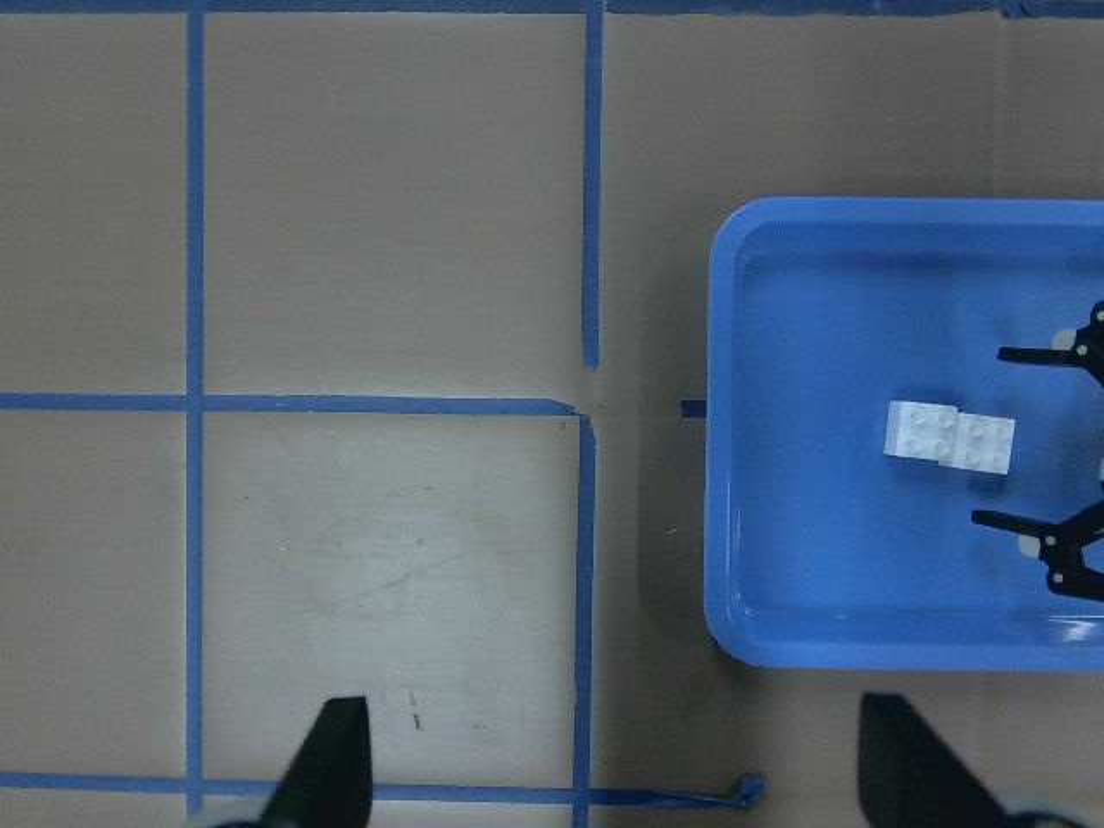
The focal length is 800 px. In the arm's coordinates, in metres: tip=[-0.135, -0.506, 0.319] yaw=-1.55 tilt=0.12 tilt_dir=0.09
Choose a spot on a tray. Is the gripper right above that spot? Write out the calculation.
Tray: at (849, 559)
Going straight down, the gripper lands at: (587, 517)
Offset right in the image: about 0.158 m
Offset up in the image: about -0.029 m
Image right, in the arm's axes = (cos(yaw), sin(yaw)) = (cos(-1.55), sin(-1.55)) = (0.021, -1.000)
Image up, in the arm's axes = (-sin(yaw), cos(yaw)) = (1.000, 0.021)
Move = offset right * image right + offset up * image up = 0.158 * (0.021, -1.000) + (-0.029) * (1.000, 0.021) = (-0.026, -0.159) m
Target = tip + move = (-0.135, -0.506) + (-0.026, -0.159) = (-0.161, -0.665) m
Distance to move = sqrt((-0.026)^2 + (-0.159)^2) = 0.161 m
Lined up (within 0.02 m)? 0.161 >= 0.02, so no
